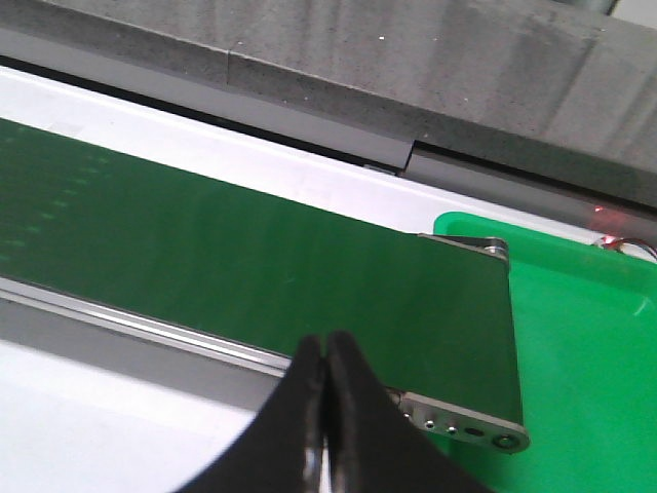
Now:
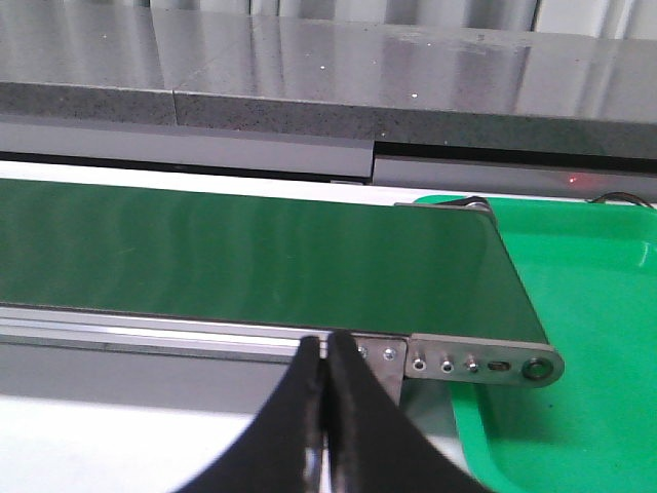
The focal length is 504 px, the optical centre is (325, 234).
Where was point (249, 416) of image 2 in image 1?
[251, 414]
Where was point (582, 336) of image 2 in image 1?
[558, 388]
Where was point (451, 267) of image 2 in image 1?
[455, 320]
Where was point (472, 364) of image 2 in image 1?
[451, 427]
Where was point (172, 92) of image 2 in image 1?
[228, 53]
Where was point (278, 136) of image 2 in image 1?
[323, 114]
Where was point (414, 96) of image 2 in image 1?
[466, 99]
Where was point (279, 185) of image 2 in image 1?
[314, 161]
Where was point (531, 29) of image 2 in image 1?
[608, 11]
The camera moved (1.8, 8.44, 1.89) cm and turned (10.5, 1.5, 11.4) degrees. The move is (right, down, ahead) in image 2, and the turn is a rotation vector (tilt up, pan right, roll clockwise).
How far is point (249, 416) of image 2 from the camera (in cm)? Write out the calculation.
Same point in image 1: (251, 414)
Lens distortion: small
Corrected for the turn = (251, 414) rotated by (-10.5, -1.5, -11.4) degrees = (281, 541)
Disparity in y = 541 − 416 = 125 px
Pixels from centre = 541 − 234 = 307 px
Depth = (focal length × move down − pixels from centre × move ahead) / disparity = (504 × 8.44 − 307 × 1.89) / 125 = (4253.76 − 580.23) / 125 = 3673.53 / 125 = 29.4 cm
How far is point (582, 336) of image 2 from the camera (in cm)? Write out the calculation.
Same point in image 1: (558, 388)
Lens distortion: small
Corrected for the turn = (558, 388) rotated by (-10.5, -1.5, -11.4) degrees = (594, 440)
Disparity in y = 440 − 336 = 104 px
Pixels from centre = 440 − 234 = 206 px
Depth = (focal length × move down − pixels from centre × move ahead) / disparity = (504 × 8.44 − 206 × 1.89) / 104 = (4253.76 − 389.34) / 104 = 3864.42 / 104 = 37.2 cm
